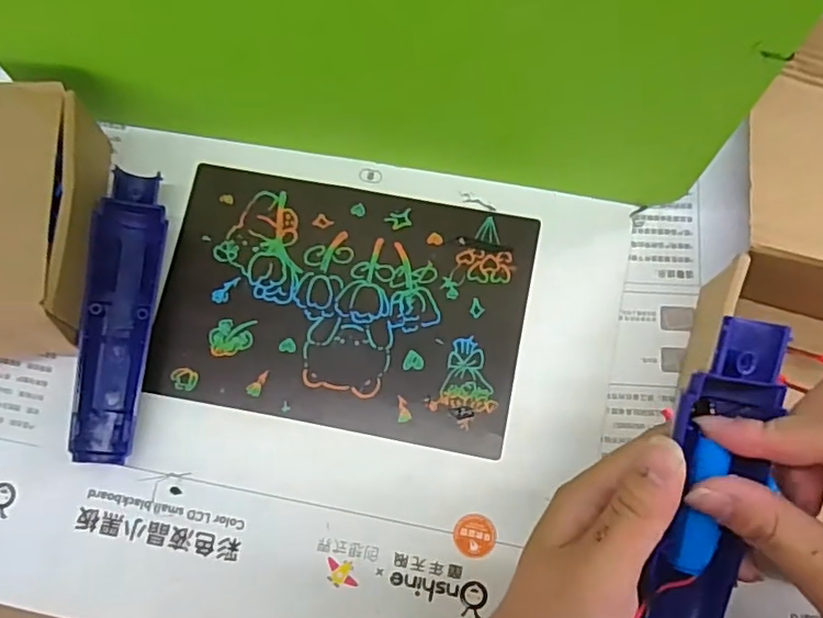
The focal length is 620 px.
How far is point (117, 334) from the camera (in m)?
0.34
